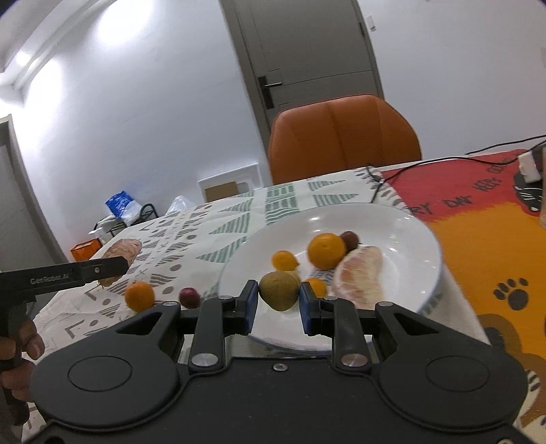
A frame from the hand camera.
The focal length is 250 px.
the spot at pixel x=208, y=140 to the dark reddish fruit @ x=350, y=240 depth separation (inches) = 55.1
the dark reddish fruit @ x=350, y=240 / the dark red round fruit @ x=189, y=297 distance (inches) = 7.1
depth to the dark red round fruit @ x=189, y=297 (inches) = 10.1
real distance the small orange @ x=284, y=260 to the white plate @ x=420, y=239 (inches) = 5.4
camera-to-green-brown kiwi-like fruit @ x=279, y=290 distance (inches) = 5.2
